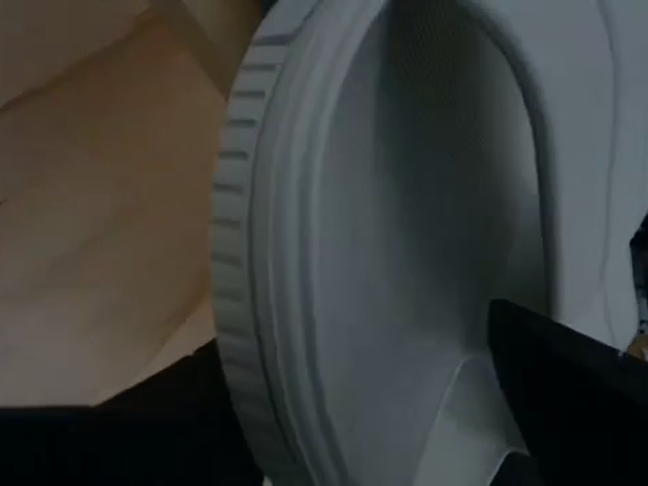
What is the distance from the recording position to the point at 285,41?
71 millimetres

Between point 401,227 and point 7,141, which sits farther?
point 7,141

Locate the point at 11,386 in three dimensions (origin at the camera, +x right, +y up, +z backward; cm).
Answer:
(-14.5, -6.7, -21.0)

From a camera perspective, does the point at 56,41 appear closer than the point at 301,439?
No

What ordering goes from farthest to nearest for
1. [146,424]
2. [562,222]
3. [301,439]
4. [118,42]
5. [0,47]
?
[118,42] > [0,47] > [562,222] > [301,439] > [146,424]

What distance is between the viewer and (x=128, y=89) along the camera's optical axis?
244 mm

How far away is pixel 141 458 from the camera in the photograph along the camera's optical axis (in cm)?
4.5

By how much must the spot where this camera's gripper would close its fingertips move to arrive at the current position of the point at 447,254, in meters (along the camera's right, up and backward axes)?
(0.017, 0.017, -0.011)

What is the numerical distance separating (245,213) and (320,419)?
0.118ft

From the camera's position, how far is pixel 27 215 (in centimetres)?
21.4

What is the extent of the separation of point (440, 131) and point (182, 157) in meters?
0.195

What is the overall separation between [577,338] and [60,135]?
0.239 metres

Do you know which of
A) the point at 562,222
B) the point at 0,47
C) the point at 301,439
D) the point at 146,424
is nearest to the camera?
the point at 146,424

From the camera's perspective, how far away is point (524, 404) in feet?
0.281

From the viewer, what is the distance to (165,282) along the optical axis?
261mm

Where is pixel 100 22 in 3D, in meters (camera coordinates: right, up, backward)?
(-0.115, 0.114, -0.233)

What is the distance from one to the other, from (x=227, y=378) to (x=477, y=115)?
0.304 feet

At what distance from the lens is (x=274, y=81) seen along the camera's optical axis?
7.0 centimetres

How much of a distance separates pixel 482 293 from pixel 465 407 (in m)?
0.034

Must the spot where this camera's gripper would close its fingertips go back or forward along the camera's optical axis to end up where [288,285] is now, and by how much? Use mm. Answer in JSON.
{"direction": "back", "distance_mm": 42}

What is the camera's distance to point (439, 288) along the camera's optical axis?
0.119m

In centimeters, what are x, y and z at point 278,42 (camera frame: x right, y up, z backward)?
(-0.7, 3.3, -7.2)

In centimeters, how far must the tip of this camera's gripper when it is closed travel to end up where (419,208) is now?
3.0

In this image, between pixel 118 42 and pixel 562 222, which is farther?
pixel 118 42

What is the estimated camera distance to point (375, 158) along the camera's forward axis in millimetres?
97

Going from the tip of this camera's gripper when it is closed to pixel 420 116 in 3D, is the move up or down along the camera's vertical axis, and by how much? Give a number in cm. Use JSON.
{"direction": "up", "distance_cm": 5.1}

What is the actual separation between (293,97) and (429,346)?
7.8 cm
